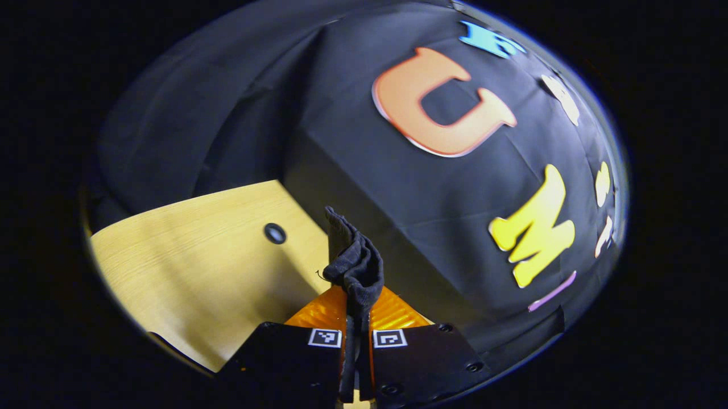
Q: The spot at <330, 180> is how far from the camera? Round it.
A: Around 0.40 meters.
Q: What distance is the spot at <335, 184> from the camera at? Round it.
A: Around 0.41 meters.
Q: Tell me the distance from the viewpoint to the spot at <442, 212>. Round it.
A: Around 0.38 meters.
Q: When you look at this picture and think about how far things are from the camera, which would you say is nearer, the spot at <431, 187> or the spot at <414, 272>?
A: The spot at <431, 187>.
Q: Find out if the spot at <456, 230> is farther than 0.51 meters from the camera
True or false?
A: False.
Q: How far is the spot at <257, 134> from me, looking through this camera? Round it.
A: Around 0.40 meters.
